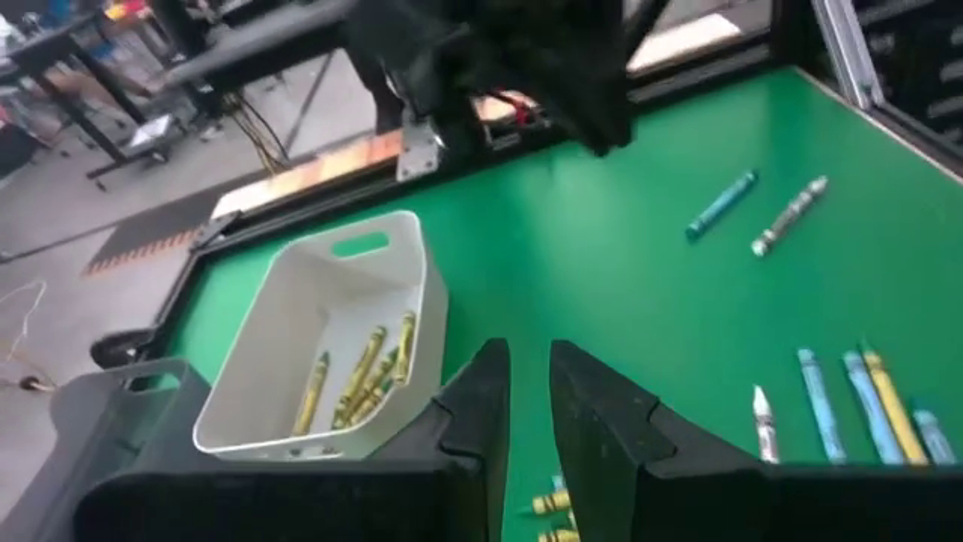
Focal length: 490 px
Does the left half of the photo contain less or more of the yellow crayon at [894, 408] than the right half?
Less

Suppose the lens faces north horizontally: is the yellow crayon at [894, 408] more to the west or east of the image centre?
East

